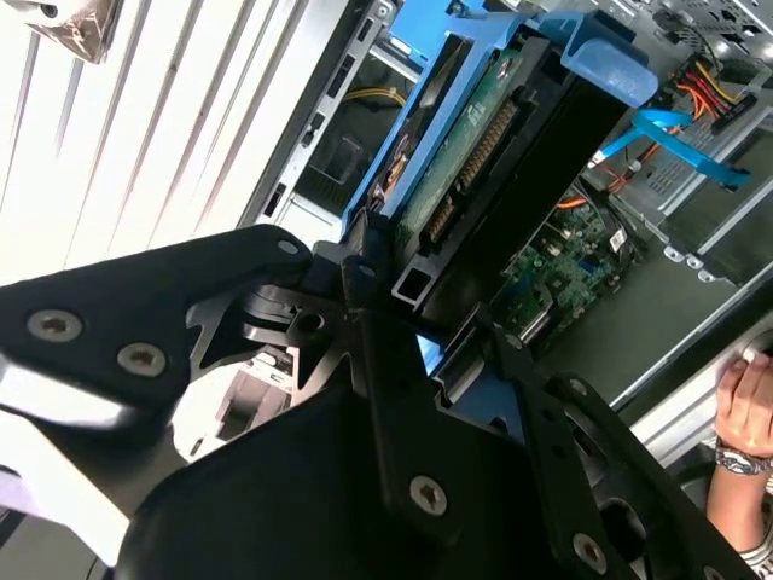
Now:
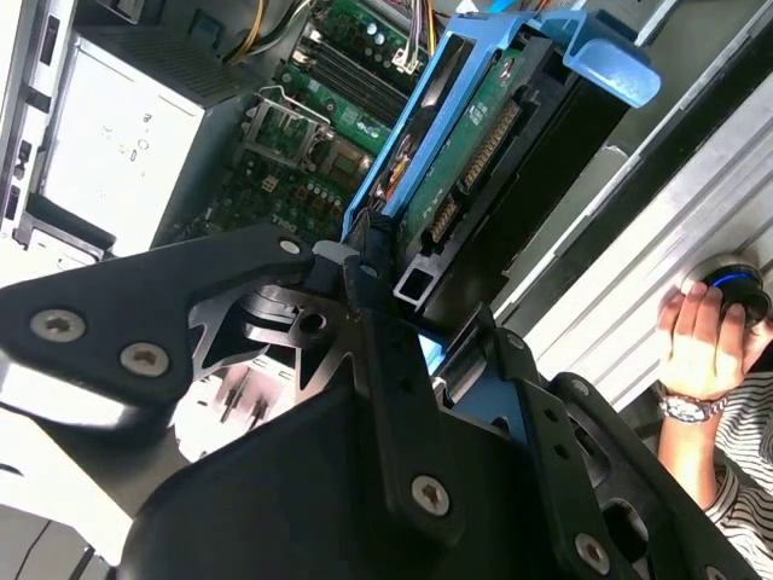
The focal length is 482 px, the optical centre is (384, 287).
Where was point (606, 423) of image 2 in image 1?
on the gripper
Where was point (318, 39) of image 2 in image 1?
hidden
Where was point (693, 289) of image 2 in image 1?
[757, 359]
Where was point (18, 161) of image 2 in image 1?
hidden
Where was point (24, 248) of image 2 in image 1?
hidden
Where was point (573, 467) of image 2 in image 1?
on the gripper
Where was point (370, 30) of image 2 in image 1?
hidden
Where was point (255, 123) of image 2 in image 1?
hidden
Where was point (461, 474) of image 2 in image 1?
on the gripper
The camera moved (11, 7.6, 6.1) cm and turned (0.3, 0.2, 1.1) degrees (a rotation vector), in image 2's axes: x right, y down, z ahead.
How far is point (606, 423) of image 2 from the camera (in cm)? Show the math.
In image 1: it moves with the camera, so can't triangulate
Depth: about 10.8 cm
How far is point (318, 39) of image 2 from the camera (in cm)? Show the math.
In image 1: hidden, so can't triangulate
Depth: about 37.4 cm
